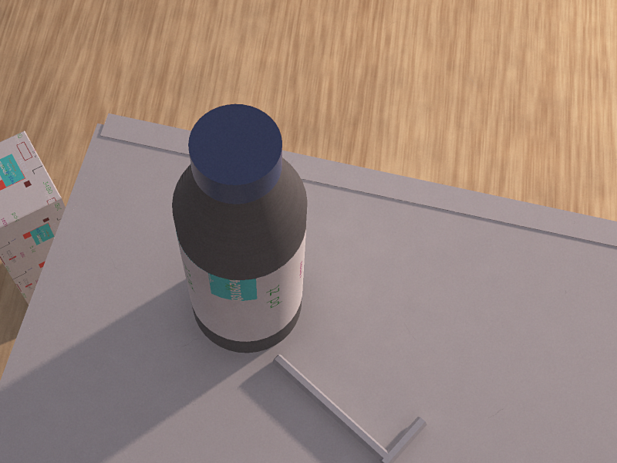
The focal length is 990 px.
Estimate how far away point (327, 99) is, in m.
1.098
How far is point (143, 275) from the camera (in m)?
0.444
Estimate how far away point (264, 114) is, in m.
0.322
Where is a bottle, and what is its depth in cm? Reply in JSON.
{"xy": [241, 230], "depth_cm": 33.4}
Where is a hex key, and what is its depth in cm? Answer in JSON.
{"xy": [348, 420], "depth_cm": 41.3}
